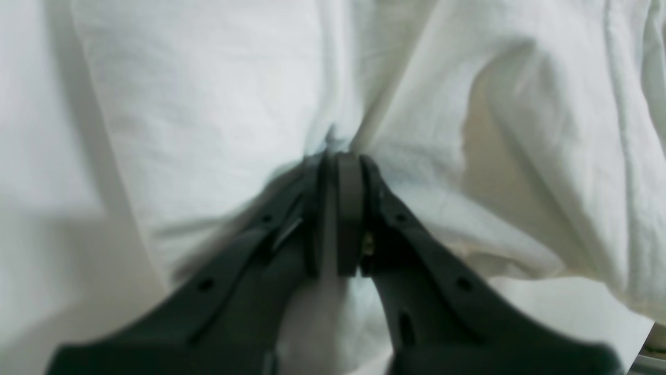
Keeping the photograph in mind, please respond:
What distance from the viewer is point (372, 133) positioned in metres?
0.12

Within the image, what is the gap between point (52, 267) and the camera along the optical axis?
0.273 feet

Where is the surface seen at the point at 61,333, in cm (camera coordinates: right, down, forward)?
(-8.4, 4.3, 8.4)

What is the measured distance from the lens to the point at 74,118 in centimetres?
8.5

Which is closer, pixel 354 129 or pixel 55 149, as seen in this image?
pixel 55 149

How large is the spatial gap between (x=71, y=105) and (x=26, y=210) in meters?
0.03

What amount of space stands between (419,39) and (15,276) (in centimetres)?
16.4

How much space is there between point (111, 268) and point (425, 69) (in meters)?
0.14

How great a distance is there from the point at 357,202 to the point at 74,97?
93 millimetres

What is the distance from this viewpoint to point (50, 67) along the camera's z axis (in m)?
0.08

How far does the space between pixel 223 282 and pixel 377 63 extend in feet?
0.34

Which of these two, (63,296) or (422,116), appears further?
(422,116)

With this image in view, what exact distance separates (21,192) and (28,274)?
0.079 feet

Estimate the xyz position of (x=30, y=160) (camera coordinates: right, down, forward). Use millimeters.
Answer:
(-91, -9, 81)

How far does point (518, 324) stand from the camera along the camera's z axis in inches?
2.11

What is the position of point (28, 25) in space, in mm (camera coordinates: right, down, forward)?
(-92, -49, 81)

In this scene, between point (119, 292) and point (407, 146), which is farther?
point (407, 146)

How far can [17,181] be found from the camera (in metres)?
0.08

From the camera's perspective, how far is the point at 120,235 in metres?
0.09

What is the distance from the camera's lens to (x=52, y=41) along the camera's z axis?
0.272 feet

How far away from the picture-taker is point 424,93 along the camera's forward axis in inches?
4.88
